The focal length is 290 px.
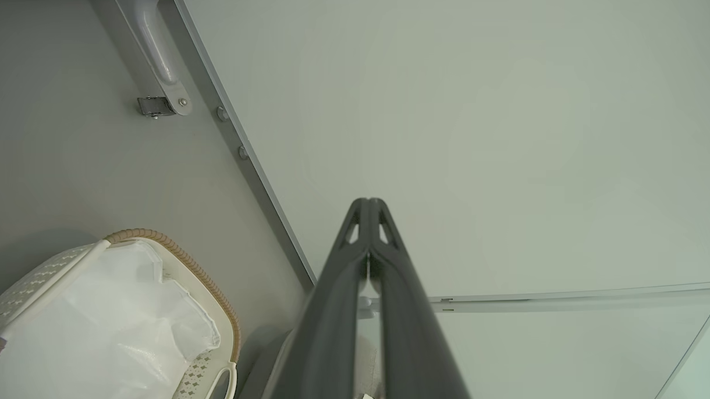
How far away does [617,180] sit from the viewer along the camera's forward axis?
0.541 metres

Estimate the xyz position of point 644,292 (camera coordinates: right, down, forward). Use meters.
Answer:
(0.738, 0.239, 0.682)

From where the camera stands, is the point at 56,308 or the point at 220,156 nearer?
the point at 56,308

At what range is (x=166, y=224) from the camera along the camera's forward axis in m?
0.553

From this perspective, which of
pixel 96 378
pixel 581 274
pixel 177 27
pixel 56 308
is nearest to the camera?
pixel 56 308

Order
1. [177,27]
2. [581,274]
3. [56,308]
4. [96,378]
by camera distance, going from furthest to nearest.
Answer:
[581,274], [177,27], [96,378], [56,308]

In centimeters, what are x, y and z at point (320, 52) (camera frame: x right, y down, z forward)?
(-6.4, -28.7, 54.1)

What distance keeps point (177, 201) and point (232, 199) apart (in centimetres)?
16.2

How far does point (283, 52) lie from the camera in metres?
0.555

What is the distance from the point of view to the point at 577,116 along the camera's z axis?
49.4cm

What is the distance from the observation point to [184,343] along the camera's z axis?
0.477 meters

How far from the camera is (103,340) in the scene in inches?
15.02

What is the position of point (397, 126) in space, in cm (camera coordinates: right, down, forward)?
(9.3, -15.6, 59.7)

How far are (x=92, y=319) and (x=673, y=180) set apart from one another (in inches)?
39.37

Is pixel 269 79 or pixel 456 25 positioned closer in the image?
pixel 456 25

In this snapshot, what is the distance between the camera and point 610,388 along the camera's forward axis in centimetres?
97.2

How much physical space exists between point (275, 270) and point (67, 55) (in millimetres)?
670

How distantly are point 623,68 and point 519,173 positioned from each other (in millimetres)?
240

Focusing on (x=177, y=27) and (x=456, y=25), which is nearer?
(x=456, y=25)

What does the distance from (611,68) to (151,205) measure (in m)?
0.840

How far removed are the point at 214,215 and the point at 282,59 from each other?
38.4 cm

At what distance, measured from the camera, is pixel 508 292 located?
2.647 ft

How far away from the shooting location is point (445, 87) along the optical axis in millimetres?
526
